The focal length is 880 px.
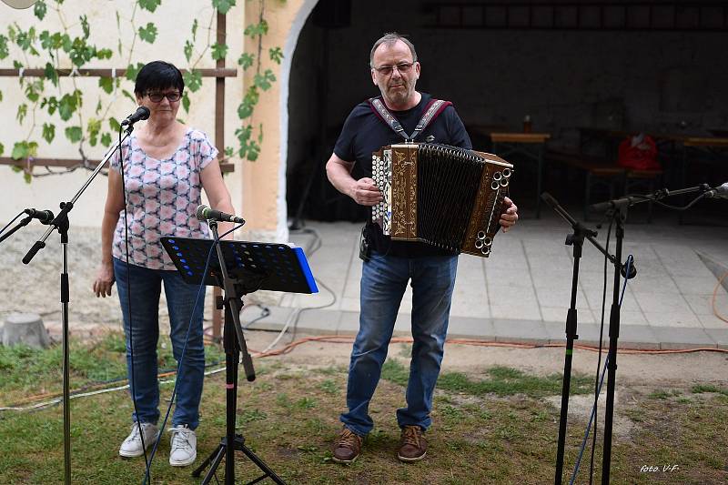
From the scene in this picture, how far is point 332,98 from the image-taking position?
13016 mm

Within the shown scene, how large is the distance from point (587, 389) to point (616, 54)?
887 centimetres

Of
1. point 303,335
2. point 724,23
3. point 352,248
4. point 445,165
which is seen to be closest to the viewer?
point 445,165

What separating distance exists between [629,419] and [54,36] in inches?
174

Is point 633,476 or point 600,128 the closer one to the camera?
point 633,476

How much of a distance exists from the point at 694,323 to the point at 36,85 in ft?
15.9

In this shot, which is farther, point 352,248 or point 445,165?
point 352,248

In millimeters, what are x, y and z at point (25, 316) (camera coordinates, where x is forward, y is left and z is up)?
(5887, 2256, -492)

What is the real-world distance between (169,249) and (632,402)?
276cm

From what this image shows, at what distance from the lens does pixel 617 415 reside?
4594mm

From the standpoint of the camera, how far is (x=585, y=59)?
12.8 metres

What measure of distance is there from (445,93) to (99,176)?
7.51 metres

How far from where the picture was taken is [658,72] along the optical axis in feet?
41.6

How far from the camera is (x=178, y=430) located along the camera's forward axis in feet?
12.9

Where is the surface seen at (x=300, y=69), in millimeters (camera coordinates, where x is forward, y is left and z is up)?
(10336, 741, 2026)

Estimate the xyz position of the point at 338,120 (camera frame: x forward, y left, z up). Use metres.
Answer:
(12.96, 0.37, 1.79)

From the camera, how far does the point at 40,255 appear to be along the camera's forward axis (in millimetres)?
6438

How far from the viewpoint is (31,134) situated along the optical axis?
6.30m

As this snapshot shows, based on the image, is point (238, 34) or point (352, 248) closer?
point (238, 34)

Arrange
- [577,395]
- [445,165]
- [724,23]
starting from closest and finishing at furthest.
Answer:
[445,165]
[577,395]
[724,23]

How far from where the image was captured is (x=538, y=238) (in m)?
7.87

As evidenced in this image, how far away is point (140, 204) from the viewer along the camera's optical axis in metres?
3.72

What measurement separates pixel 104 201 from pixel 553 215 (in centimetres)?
473
